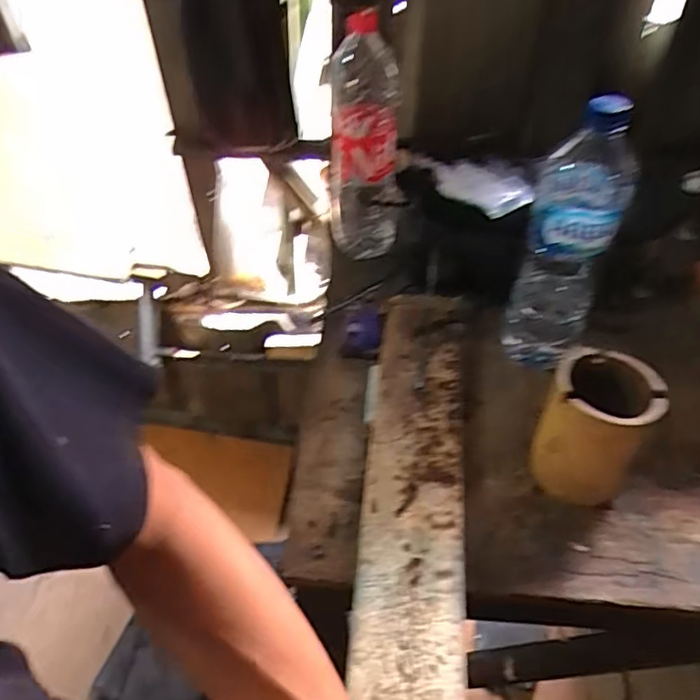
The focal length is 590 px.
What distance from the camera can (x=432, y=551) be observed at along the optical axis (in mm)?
564

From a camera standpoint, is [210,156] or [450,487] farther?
[210,156]

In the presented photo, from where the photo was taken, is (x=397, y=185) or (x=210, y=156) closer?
(x=397, y=185)

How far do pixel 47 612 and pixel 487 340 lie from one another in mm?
1234

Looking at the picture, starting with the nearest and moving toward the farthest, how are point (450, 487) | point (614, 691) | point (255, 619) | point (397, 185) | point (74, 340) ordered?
point (74, 340), point (255, 619), point (450, 487), point (397, 185), point (614, 691)

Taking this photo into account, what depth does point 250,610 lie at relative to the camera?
0.338m

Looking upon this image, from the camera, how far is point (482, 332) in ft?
2.605

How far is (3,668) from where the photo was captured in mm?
492

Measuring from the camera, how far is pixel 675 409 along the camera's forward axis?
0.715 m

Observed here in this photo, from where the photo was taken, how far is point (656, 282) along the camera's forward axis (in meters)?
0.848

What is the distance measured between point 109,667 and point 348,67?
130.8 cm

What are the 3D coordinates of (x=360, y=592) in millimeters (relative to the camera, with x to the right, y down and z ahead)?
(9, 220, 543)

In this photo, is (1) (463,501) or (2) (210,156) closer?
(1) (463,501)

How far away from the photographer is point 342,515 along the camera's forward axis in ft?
2.005

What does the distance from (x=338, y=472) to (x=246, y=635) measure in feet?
1.045

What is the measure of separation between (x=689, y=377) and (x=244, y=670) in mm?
647

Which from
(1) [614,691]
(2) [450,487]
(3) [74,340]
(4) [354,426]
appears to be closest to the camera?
(3) [74,340]

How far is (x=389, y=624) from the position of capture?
521 mm

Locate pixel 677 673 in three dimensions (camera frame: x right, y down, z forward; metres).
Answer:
(0.724, 0.714, 1.334)

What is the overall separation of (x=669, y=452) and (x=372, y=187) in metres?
0.495

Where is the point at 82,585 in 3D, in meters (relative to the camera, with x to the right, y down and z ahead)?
(-0.617, 0.543, 1.367)

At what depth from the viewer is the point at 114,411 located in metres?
0.312

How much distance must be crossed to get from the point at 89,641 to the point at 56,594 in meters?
0.139
